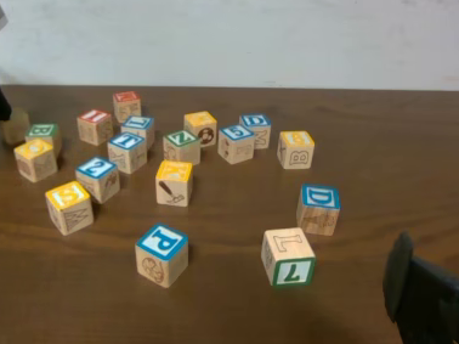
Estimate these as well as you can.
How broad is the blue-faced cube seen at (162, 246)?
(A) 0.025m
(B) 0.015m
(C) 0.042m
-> C
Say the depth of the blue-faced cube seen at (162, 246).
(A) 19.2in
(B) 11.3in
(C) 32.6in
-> B
